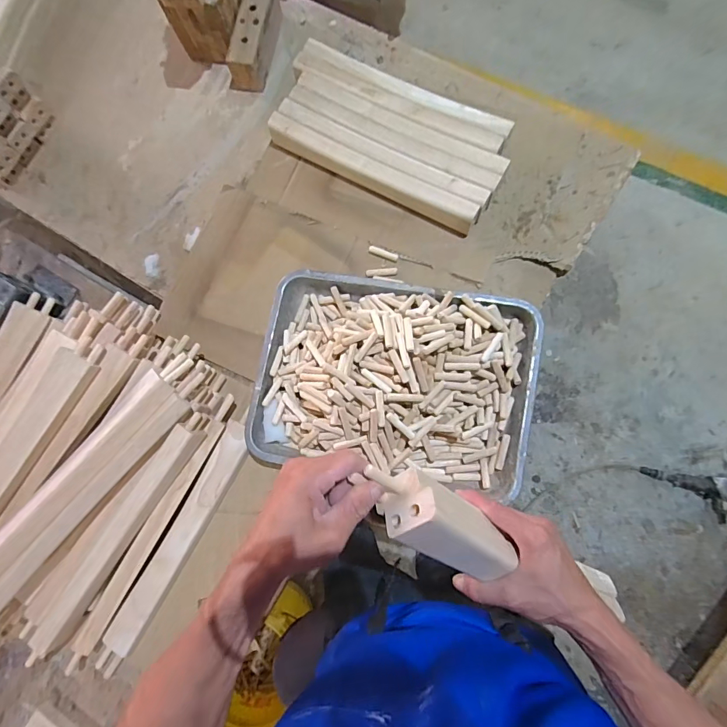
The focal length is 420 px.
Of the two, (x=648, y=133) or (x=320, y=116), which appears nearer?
(x=320, y=116)

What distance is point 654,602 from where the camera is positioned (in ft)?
4.172

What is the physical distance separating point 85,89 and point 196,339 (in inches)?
21.65

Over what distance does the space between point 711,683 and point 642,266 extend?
1.152 m

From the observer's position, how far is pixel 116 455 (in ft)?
1.710

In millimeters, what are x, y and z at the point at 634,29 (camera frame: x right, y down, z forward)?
(869, -1071, 1448)

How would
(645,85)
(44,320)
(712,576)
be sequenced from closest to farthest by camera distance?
(44,320) → (712,576) → (645,85)

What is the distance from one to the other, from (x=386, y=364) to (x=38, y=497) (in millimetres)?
476

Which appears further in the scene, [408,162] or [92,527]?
[408,162]

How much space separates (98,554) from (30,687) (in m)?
0.275

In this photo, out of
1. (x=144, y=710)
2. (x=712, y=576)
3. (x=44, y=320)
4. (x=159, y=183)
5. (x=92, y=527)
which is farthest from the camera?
(x=712, y=576)

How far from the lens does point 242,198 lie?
72.0 centimetres

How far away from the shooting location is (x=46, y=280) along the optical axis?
0.718 metres

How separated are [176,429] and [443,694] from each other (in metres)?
0.425

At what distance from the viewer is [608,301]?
55.27 inches

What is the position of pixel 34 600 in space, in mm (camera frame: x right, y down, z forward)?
(-454, 327, 537)

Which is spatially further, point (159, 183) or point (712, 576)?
point (712, 576)

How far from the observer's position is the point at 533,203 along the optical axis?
0.682 m

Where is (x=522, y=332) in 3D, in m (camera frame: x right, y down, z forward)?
(0.227, -0.043, 0.613)

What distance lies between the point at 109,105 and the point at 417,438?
32.11 inches

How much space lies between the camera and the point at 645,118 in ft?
4.791

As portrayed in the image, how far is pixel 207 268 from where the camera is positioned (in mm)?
698

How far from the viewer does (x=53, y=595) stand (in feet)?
1.749
